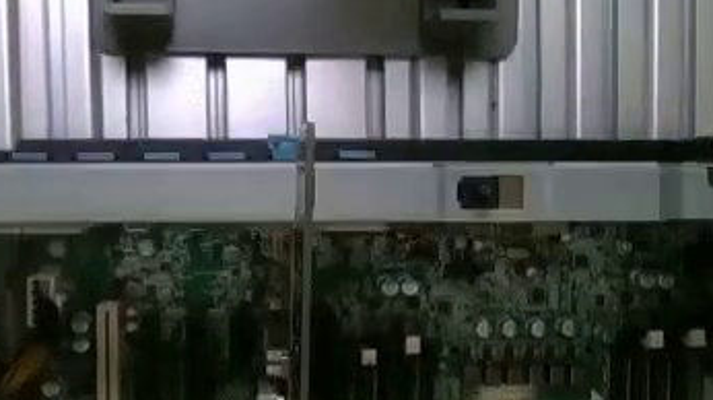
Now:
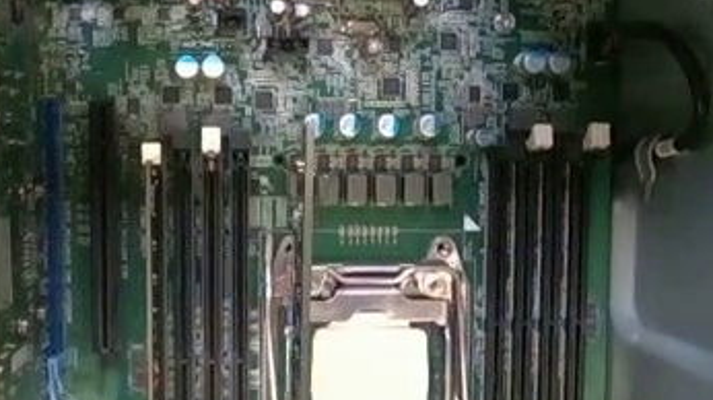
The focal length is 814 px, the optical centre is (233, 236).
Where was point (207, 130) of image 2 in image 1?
[410, 338]
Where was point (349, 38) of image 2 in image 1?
[508, 259]
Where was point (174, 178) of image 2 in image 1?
[379, 368]
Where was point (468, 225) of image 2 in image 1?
[594, 397]
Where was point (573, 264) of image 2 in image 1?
out of view
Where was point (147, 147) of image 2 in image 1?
[366, 352]
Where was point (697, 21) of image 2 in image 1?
out of view
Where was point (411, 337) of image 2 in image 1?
out of view
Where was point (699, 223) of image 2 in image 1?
out of view
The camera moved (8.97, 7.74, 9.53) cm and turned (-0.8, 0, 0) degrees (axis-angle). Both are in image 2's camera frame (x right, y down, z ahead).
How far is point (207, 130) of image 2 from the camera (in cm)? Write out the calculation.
In image 1: (410, 338)
Lens distortion: small
Without the rotation = (410, 338) rotated by (0.8, 0, 0) degrees = (410, 326)
Parallax in x = 410 - 207 = 203 px
Pixels from centre = 410 - 233 = 177 px
Depth = (focal length × move right - pixels from centre × move ahead) / parallax = (814 × 8.97 - 177 × 9.53) / 203 = (7301.58 - 1686.81) / 203 = 5614.77 / 203 = 27.7 cm
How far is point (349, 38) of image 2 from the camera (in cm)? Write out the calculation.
In image 1: (508, 259)
Lens distortion: small
Without the rotation = (508, 259) rotated by (0.8, 0, 0) degrees = (508, 248)
Parallax in y = 248 - 38 = 210 px
Pixels from centre = 248 - 236 = 12 px
Depth = (focal length × move down - pixels from centre × move ahead) / parallax = (814 × 7.74 - 12 × 9.53) / 210 = (6300.36 - 114.36) / 210 = 6186 / 210 = 29.5 cm
